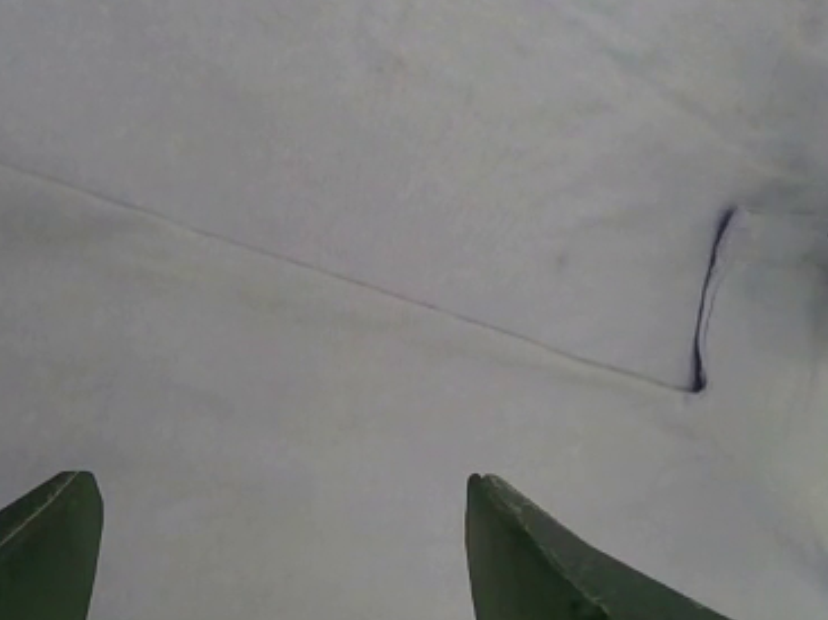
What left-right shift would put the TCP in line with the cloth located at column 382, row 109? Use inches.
Right 1.1 inches

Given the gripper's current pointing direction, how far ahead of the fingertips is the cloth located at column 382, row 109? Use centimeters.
Approximately 17.4 centimeters

